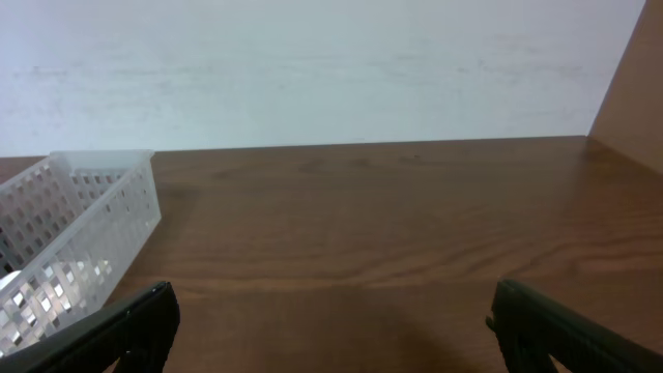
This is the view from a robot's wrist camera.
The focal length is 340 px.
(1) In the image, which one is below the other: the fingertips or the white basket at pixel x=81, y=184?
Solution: the fingertips
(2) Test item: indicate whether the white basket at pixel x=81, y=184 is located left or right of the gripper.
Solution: left
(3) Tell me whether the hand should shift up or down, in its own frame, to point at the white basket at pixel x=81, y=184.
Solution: down
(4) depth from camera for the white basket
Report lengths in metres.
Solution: 0.395 m
